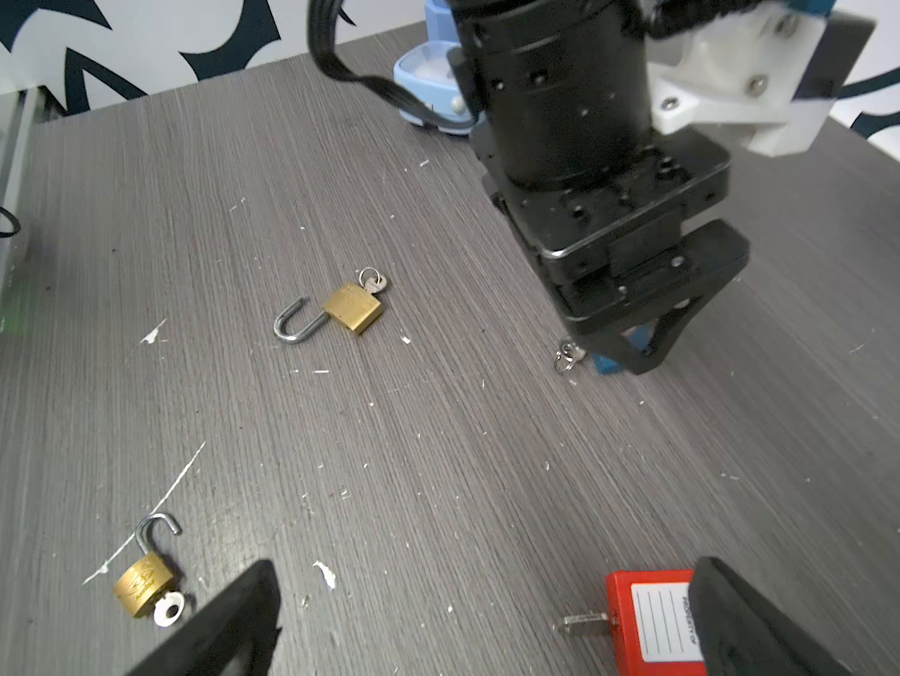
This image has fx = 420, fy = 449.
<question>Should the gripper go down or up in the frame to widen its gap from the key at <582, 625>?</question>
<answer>Up.</answer>
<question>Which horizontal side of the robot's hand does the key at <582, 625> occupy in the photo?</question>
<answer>Right.</answer>
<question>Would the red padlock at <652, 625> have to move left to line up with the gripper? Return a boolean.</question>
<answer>True</answer>
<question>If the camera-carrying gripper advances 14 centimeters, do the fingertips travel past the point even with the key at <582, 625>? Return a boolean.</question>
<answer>True</answer>
